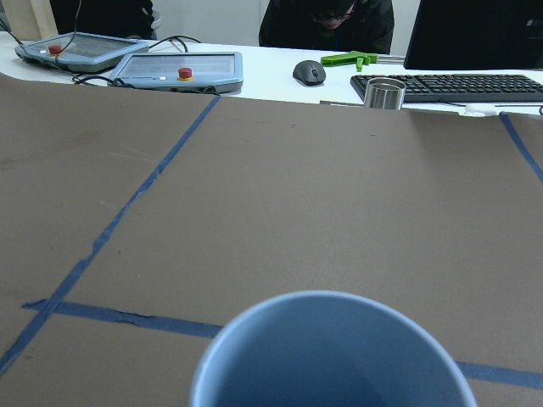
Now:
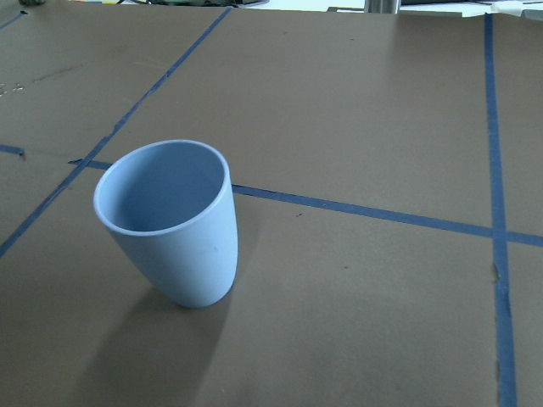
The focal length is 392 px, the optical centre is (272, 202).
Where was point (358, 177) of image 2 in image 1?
[471, 319]
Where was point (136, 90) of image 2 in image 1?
[118, 190]
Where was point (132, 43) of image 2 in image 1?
[104, 130]
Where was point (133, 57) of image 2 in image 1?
[108, 146]
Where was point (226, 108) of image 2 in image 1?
[251, 216]
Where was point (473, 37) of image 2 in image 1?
[501, 138]
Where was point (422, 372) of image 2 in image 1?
out of view
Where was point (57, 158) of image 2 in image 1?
[2, 298]
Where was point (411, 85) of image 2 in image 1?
[465, 188]
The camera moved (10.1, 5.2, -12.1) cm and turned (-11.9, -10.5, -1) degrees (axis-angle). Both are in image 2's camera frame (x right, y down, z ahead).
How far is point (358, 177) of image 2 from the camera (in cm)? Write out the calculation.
In image 1: (471, 319)
Lens distortion: small
Corrected for the turn = (471, 319) rotated by (11.9, 10.5, 1) degrees = (559, 247)
Disparity in x = 559 − 358 = 201 px
Pixels from centre = 559 − 272 = 287 px
Depth = (focal length × move right − pixels from centre × move ahead) / disparity = (392 × 10.1 − 287 × (-12.1)) / 201 = (3959.2 − (-3472.7)) / 201 = 7431.9 / 201 = 37.0 cm
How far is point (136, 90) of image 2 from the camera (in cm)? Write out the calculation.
In image 1: (118, 190)
Lens distortion: small
Corrected for the turn = (118, 190) rotated by (11.9, 10.5, 1) degrees = (194, 107)
Disparity in x = 194 − 136 = 58 px
Pixels from centre = 194 − 272 = -78 px
Depth = (focal length × move right − pixels from centre × move ahead) / disparity = (392 × 10.1 − (-78) × (-12.1)) / 58 = (3959.2 − 943.8) / 58 = 3015.4 / 58 = 52.0 cm
